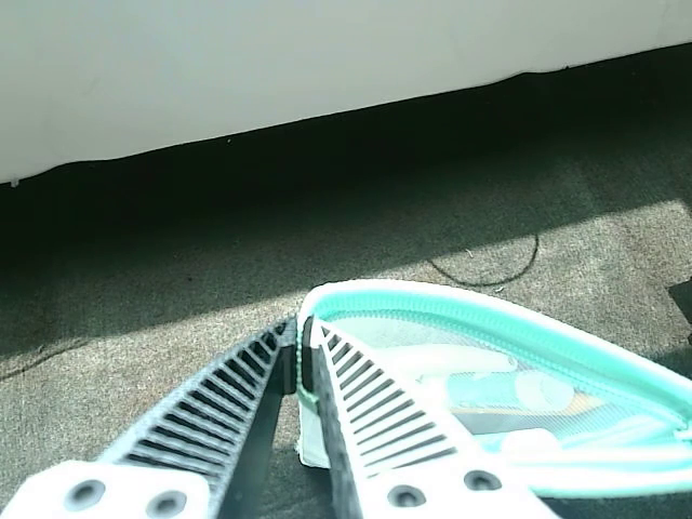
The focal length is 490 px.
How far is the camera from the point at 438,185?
36.4cm

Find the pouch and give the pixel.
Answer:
(520, 356)

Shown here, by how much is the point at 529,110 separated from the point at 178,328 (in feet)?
1.017

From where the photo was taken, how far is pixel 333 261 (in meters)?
0.348

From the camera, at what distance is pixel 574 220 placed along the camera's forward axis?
343 millimetres

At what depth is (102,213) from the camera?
1.253ft

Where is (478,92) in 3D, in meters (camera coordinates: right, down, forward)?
(0.106, -0.140, 0.396)

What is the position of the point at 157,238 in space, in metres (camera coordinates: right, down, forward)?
(-0.143, -0.020, 0.369)

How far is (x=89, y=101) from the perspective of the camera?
245 millimetres

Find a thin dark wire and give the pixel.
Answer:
(483, 284)

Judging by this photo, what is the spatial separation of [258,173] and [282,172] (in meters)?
0.019

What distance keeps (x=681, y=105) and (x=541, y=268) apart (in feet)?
0.600

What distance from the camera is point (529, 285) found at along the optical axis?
12.88 inches

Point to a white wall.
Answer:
[270,65]

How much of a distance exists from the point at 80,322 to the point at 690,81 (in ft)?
1.627

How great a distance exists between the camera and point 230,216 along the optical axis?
0.371 m

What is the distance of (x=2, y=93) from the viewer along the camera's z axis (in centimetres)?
23.0
